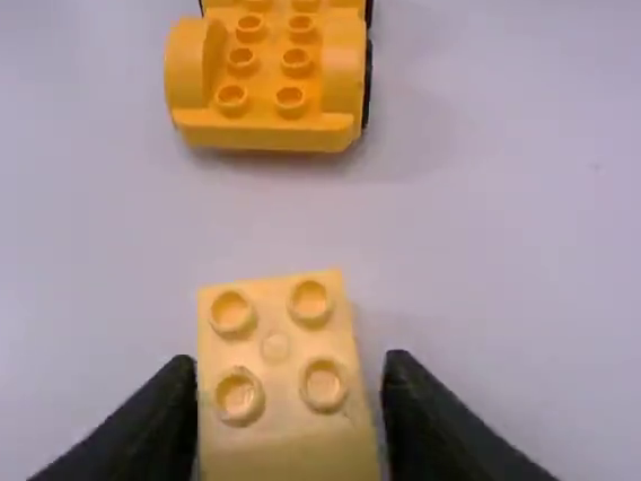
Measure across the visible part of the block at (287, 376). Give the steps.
True size ≈ 3.1 cm
Edge pixels: (198, 378), (361, 375)
Size in the image = sqrt((361 - 198)^2 + (378 - 375)^2) = 163 px
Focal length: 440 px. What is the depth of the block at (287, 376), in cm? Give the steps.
Depth = focal length * true size / size in the image = 440 * 3.1 / 163 = 8.4 cm
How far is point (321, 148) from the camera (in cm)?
12.6
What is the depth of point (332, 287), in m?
0.093
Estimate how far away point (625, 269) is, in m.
0.113
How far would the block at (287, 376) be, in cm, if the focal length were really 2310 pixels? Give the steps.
Depth = focal length * true size / size in the image = 2310 * 3.1 / 163 = 43.9 cm
